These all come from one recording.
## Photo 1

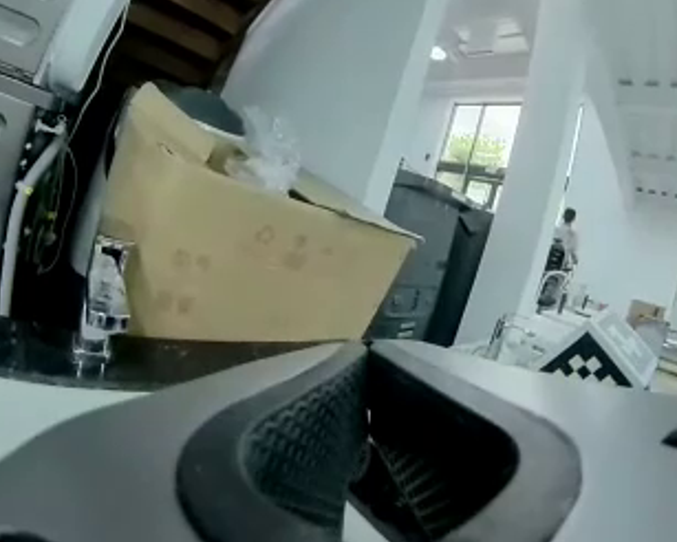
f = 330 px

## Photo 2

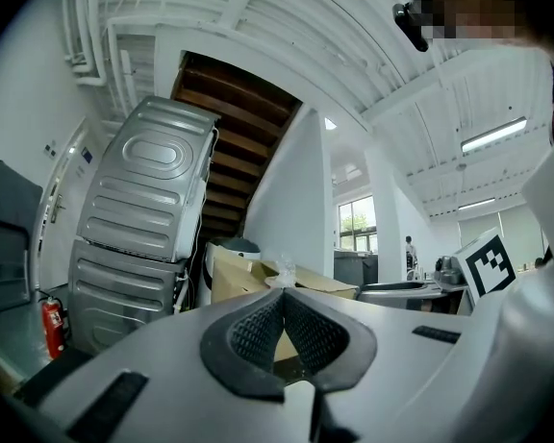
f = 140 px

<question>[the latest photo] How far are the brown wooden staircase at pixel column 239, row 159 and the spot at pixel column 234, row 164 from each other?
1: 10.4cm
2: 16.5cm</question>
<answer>1</answer>
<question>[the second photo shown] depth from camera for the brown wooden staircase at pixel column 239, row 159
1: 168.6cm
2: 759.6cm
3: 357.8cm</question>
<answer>1</answer>
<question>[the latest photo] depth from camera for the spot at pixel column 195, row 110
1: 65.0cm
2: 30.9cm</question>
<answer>1</answer>
